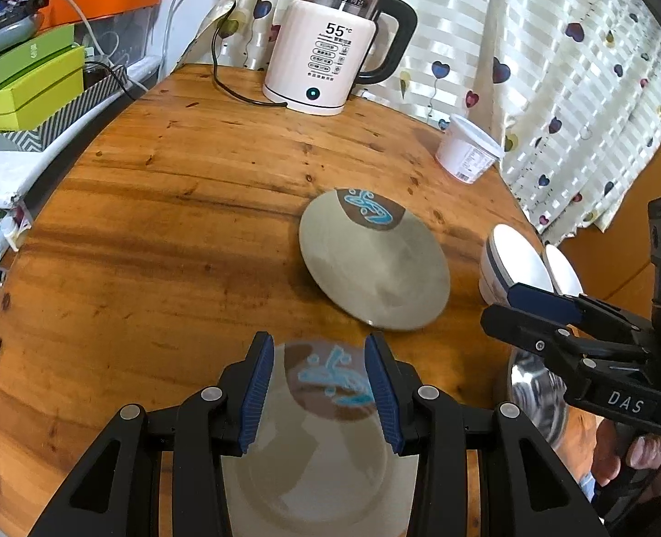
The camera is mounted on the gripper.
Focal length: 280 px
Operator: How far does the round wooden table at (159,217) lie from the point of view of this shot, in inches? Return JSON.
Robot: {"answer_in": 8.0}
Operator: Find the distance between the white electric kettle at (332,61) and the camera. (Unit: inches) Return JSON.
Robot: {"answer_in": 12.7}
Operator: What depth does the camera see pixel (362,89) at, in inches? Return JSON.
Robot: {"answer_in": 20.1}
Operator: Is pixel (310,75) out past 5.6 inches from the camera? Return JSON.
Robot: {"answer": true}
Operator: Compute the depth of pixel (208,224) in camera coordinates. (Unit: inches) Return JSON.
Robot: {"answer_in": 8.6}
